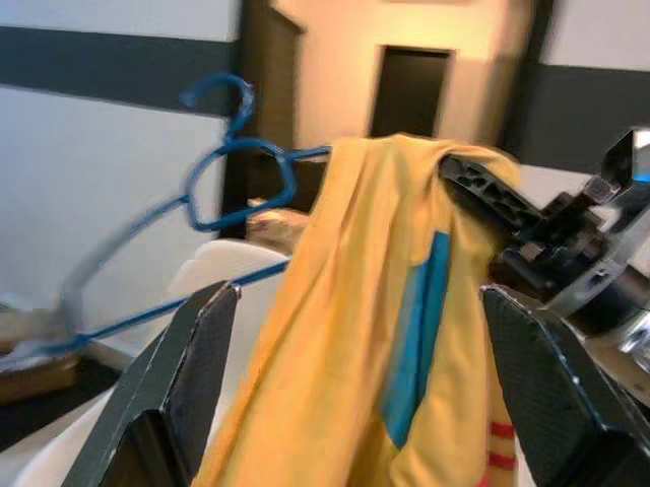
Measured from the camera, point (486, 293) is 4.4 in away.
Measured from the camera, point (195, 304) is 3.6 in away.
Measured from the camera, point (567, 419) is 2.9 in away.
Measured from the camera, point (533, 230) is 9.1 in away.
Measured from the camera, point (133, 370) is 3.0 in away.
Measured from the camera, point (519, 433) is 3.5 in away.
The estimated depth of point (231, 291) from the camera is 4.2 in.
